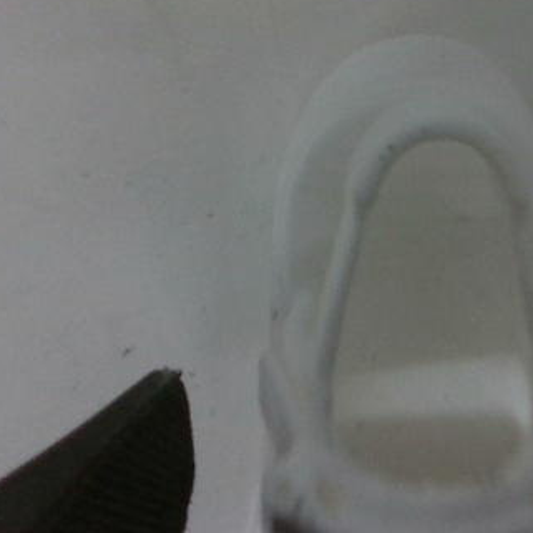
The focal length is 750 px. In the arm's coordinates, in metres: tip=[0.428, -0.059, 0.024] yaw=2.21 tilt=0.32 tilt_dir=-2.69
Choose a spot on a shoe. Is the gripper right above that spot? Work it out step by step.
Shoe: at (419, 283)
Going straight down, the gripper lands at: (399, 399)
Gap right in the image ≈ 0.003 m
Gap up in the image ≈ 0.023 m
Image right, in the arm's axes = (cos(yaw), sin(yaw)) = (cos(2.21), sin(2.21)) = (-0.597, 0.803)
Image up, in the arm's axes = (-sin(yaw), cos(yaw)) = (-0.803, -0.597)
Move = gap right * image right + gap up * image up = 0.003 * (-0.597, 0.803) + 0.023 * (-0.803, -0.597) = (-0.020, -0.011) m
New position = tip + move = (0.428, -0.059) + (-0.020, -0.011) = (0.408, -0.070) m
Length of the move = sqrt((-0.020)^2 + (-0.011)^2) = 0.023 m
Lined up (within 0.02 m)? 0.023 >= 0.02, so no
